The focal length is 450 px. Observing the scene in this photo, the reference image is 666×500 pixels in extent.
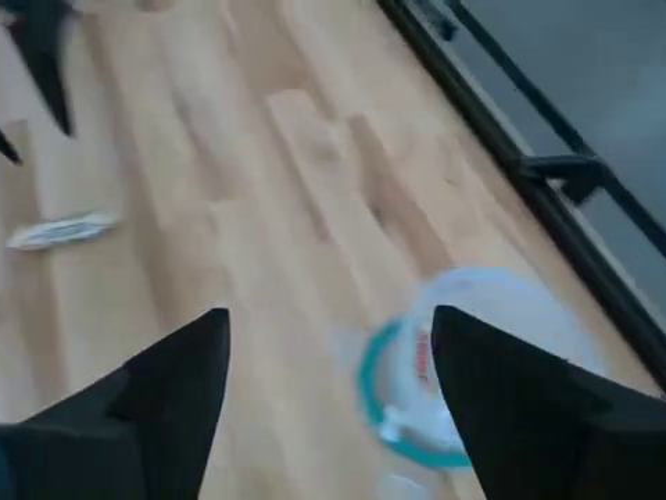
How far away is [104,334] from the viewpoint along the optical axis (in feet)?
1.004

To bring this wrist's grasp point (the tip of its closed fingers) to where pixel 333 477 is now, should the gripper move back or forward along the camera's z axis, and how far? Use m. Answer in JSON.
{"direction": "forward", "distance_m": 0.179}

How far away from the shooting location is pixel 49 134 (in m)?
0.382

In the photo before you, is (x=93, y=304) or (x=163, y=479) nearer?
(x=163, y=479)

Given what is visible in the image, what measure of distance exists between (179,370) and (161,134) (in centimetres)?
37.6

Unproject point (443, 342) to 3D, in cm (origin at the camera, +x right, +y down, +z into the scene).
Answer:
(2.4, 2.0, 10.2)

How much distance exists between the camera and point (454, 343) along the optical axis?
0.096 metres

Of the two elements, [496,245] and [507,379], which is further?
[496,245]

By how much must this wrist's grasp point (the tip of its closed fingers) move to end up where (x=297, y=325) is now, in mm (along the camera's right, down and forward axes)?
(-27, 37, 223)

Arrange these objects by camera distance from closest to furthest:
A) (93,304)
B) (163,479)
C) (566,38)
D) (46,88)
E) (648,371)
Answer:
(163,479), (46,88), (93,304), (648,371), (566,38)

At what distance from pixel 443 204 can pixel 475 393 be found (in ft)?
1.089

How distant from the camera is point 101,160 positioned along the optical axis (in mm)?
376

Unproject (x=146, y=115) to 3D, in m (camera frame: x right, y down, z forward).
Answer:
(-0.174, -0.125, 0.407)

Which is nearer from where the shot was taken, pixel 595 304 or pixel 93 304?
pixel 93 304

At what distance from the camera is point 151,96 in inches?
16.53

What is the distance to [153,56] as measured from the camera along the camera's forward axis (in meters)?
0.447

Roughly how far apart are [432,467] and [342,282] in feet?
0.464

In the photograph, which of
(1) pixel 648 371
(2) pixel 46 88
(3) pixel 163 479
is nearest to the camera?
(3) pixel 163 479

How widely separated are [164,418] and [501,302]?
0.247 meters

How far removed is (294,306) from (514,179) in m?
0.236

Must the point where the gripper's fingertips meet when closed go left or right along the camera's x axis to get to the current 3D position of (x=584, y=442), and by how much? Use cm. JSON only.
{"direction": "right", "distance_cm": 3.3}

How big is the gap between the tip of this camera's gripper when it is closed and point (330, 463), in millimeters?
218

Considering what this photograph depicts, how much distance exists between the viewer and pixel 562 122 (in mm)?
1750

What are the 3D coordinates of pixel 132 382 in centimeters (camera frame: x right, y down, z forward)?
(-3.0, 2.0, 6.6)

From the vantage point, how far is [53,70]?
0.255 metres

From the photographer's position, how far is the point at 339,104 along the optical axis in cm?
44.9

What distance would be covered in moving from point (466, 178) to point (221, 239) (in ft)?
0.754
